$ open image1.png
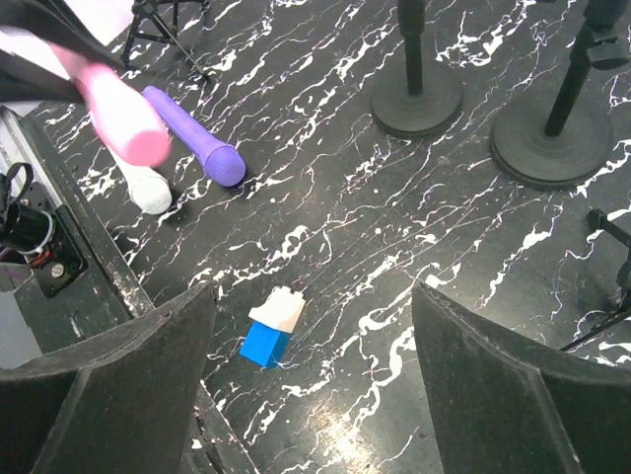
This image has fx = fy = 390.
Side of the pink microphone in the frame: left.
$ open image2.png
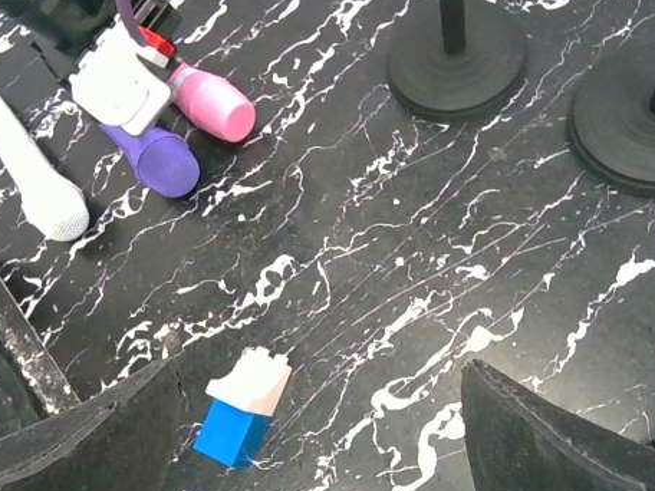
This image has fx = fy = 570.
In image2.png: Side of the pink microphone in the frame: left.
